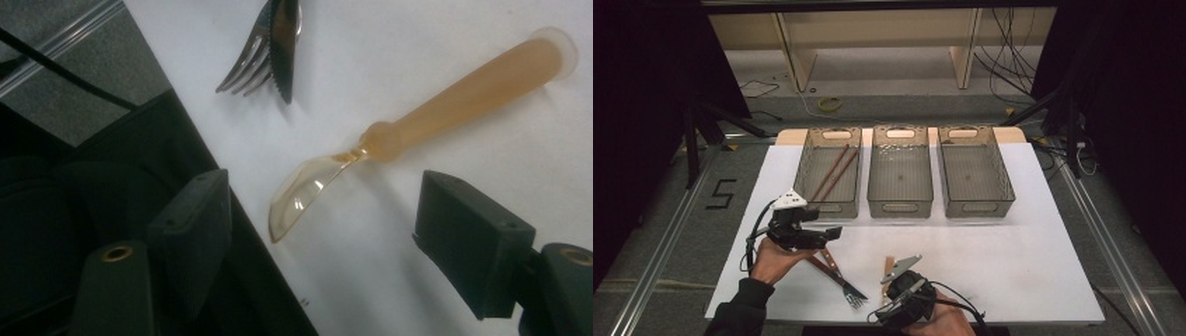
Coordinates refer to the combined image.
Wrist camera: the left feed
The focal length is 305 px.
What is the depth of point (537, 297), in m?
0.062
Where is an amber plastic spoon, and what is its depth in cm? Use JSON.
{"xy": [421, 118], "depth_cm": 11.3}
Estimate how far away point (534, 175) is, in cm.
11.5
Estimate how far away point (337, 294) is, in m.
0.116
